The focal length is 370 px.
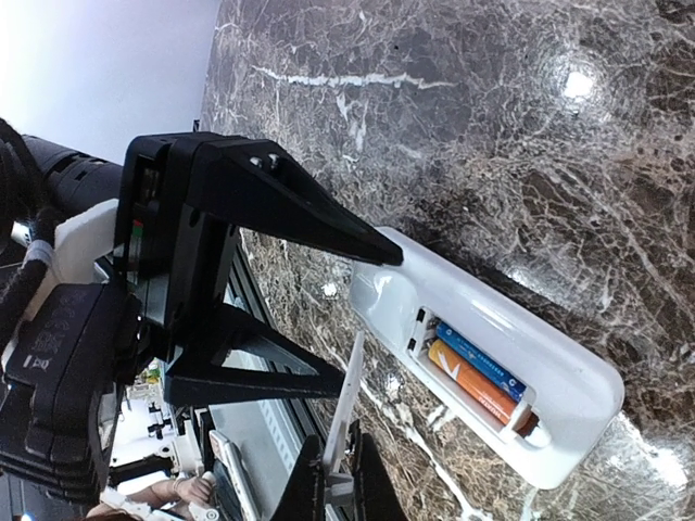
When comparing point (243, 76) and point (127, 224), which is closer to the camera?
point (127, 224)

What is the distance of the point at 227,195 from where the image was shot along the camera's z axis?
4.30 inches

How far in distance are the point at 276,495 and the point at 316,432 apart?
0.198 m

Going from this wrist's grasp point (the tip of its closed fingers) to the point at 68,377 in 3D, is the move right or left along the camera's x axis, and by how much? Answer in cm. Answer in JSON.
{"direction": "left", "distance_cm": 5.3}

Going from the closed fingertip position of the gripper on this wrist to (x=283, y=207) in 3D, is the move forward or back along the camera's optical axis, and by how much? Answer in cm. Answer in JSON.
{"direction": "forward", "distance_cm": 2.1}

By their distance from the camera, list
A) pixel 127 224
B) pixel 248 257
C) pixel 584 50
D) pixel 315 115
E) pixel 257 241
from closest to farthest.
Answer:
1. pixel 584 50
2. pixel 127 224
3. pixel 315 115
4. pixel 257 241
5. pixel 248 257

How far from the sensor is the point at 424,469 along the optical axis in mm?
169

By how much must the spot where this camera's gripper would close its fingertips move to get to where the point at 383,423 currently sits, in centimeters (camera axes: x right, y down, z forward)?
(2.6, 4.1, 10.4)

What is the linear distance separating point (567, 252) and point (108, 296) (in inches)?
5.30

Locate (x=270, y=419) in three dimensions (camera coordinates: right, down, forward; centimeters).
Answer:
(-6.9, 16.5, 36.0)

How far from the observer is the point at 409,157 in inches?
6.48

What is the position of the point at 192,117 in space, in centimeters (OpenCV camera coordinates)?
(-27.2, -26.9, 62.9)

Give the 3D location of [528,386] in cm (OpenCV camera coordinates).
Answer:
(5.7, 3.8, 9.7)

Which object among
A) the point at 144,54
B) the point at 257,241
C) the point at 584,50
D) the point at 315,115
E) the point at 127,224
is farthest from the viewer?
the point at 144,54

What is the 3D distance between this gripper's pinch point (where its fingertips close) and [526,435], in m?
0.059

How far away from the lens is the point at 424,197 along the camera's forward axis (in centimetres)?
15.9

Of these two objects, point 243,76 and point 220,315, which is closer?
point 220,315

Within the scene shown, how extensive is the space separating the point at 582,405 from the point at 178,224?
0.437 feet

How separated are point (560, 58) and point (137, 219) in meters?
0.151

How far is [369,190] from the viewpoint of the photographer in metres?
0.194

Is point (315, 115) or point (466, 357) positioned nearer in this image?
point (466, 357)

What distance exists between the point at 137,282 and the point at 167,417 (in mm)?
3682

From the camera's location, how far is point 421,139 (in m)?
0.156

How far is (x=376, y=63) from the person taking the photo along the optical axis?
0.177 metres

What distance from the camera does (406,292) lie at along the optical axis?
143mm

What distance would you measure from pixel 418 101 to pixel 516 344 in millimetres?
112

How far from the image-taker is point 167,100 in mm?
586
